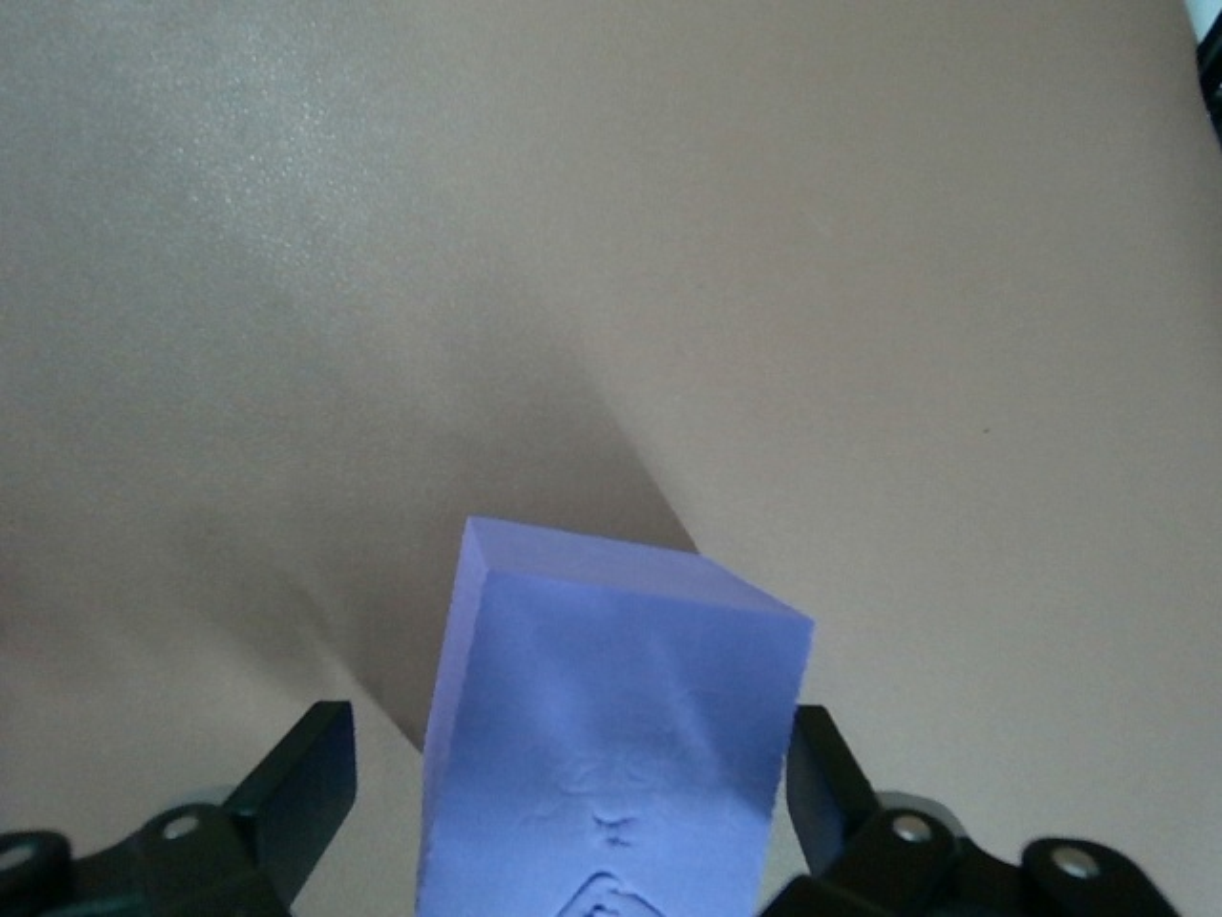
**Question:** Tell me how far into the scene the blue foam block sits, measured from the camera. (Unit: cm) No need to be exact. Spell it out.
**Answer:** twelve centimetres

